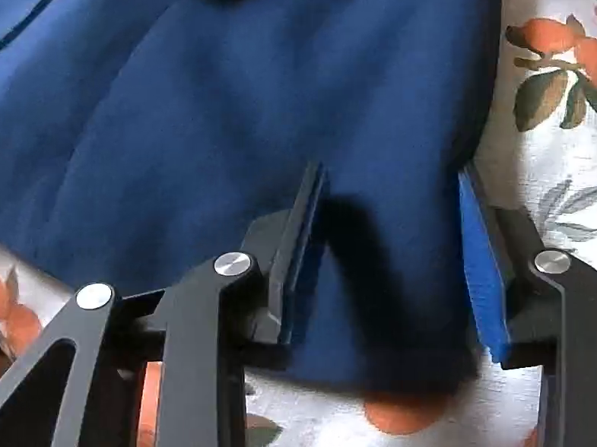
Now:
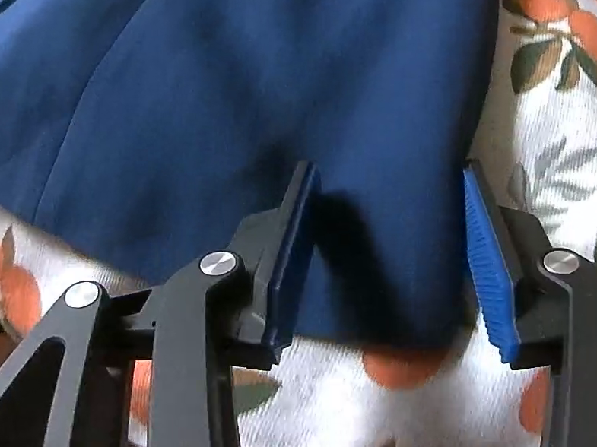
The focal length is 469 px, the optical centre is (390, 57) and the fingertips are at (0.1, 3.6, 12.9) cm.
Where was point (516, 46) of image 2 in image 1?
[520, 80]
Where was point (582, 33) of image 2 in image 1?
[588, 63]
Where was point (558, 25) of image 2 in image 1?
[564, 56]
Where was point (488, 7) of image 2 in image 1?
[490, 33]
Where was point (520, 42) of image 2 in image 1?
[524, 76]
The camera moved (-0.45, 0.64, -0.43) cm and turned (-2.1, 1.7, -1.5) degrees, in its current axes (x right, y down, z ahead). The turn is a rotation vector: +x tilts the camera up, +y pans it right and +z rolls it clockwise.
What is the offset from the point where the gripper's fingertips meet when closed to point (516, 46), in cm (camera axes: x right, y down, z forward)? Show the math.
Same point in image 1: (520, 80)
Lens distortion: small
Without the rotation = (520, 80) rotated by (2.1, -1.7, 1.5) degrees = (505, 66)
Shift in y = 66 - 46 = 20 px
Pixels from centre = 66 - 57 = 9 px
Depth = (focal length × move down - pixels from centre × move ahead) / shift = (469 × 0.64 - 9 × (-0.43)) / 20 = (300.16 - (-3.87)) / 20 = 304.03 / 20 = 15.2 cm
Right of the camera = (x - centre x) × depth / focal length = (516 - 390) × 15.2 / 469 = 4.1 cm
Down from the camera = (y - centre y) × depth / focal length = (46 - 57) × 15.2 / 469 = -0.4 cm
Offset = (right, down, depth) - fingertips = (4.1, -0.4, 15.2) - (0.1, 3.6, 12.9) = (4.0, -4.0, 2.3) cm
Would the fingertips close on that exact spot? no
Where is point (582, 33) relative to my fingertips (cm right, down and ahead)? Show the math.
Same point in image 1: (588, 63)
Lens distortion: too large to triangulate
Depth by eye ≈ 15.2 cm
Right of the camera ≈ 6.6 cm
Down from the camera ≈ -0.8 cm
Offset = (right, down, depth) - fingertips = (6.6, -0.8, 15.2) - (0.1, 3.6, 12.9) = (6.5, -4.4, 2.3) cm
Would the fingertips close on that exact spot? no
